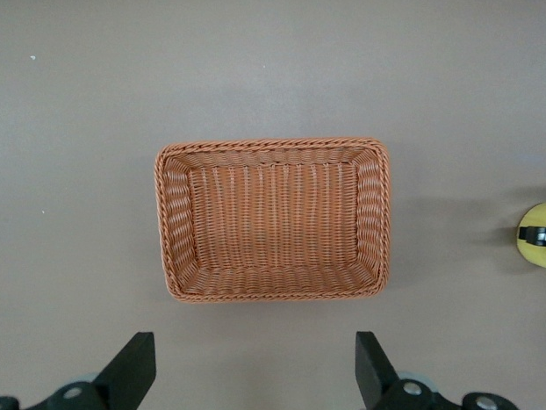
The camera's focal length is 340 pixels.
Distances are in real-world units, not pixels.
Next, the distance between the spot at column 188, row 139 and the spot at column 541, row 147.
57.7 centimetres
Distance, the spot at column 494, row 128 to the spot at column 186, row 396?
70.6 centimetres
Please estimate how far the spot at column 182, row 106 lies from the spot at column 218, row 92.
6.2 centimetres
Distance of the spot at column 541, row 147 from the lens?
54.8 centimetres
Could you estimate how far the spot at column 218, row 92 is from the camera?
54.3 centimetres
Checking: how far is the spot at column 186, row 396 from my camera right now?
61.4 centimetres
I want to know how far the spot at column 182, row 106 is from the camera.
54.6 centimetres
